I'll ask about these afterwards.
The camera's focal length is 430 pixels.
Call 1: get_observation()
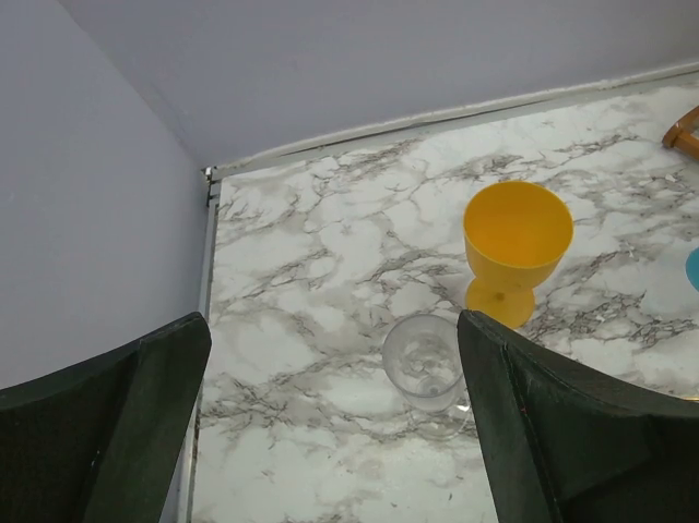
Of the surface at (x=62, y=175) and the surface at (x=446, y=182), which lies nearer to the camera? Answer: The surface at (x=62, y=175)
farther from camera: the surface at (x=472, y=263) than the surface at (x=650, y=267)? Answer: No
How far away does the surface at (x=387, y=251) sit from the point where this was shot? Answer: 54.6 cm
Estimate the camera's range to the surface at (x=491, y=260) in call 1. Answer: 33.5 cm
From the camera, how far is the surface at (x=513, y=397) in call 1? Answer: 10.1 cm
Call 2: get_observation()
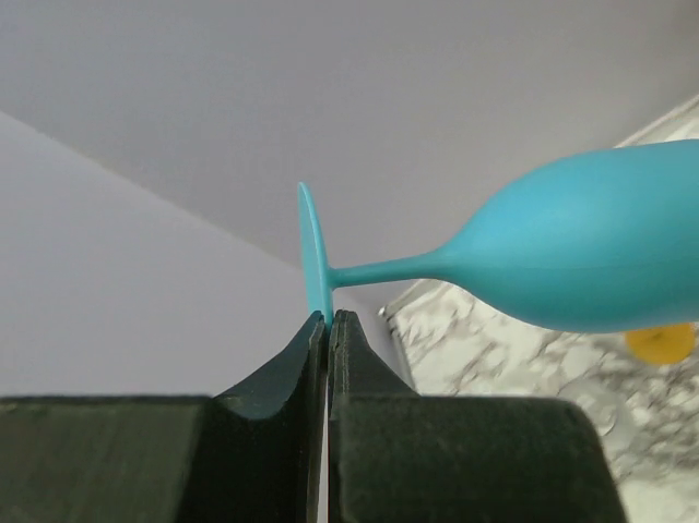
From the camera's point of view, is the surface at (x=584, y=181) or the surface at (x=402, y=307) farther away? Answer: The surface at (x=402, y=307)
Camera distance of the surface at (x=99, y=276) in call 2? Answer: 46.7 cm
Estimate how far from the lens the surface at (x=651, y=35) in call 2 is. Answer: 57.8 cm
